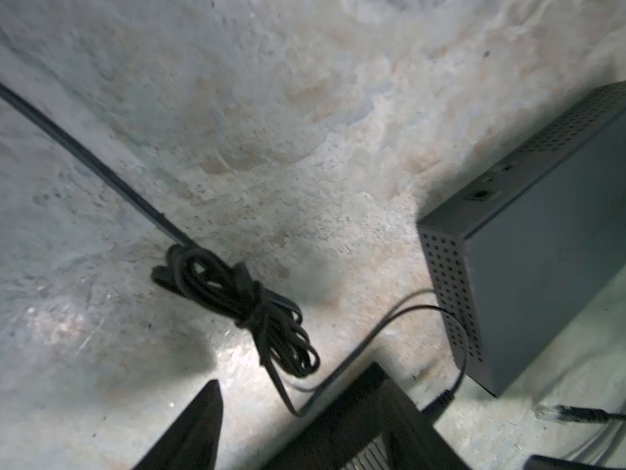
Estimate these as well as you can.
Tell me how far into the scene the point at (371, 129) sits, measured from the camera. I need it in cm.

11.3 cm

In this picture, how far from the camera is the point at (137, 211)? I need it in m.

0.082 m

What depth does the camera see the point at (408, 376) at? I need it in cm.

15.2 cm

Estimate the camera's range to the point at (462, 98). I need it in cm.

13.1 cm

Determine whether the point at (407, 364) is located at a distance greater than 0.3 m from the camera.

No

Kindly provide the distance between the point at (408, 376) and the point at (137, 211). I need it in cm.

15.5 cm

